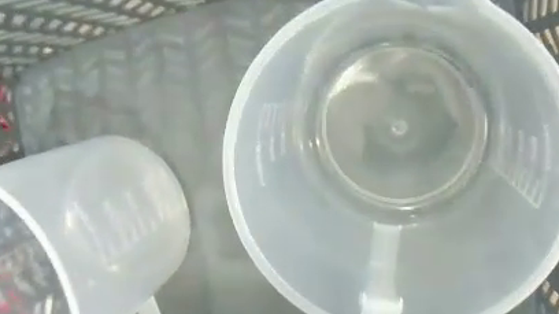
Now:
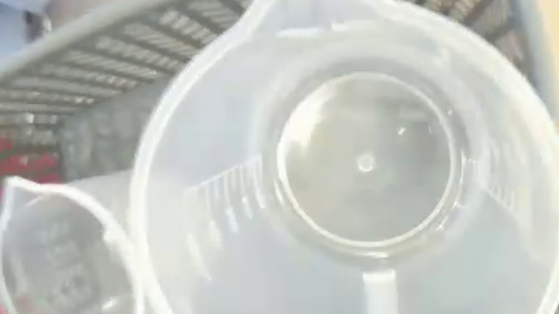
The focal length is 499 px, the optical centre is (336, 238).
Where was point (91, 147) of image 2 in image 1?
[51, 106]
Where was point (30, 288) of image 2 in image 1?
out of view
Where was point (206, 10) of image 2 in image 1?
out of view
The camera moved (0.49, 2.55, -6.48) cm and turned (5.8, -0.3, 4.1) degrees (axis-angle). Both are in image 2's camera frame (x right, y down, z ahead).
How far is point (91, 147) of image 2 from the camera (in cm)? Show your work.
Match in image 1: (51, 106)
Lens distortion: too large to triangulate
Estimated depth ~ 31.6 cm
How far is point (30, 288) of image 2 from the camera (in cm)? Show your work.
Match in image 1: out of view, so can't triangulate
Estimated depth ~ 23.6 cm
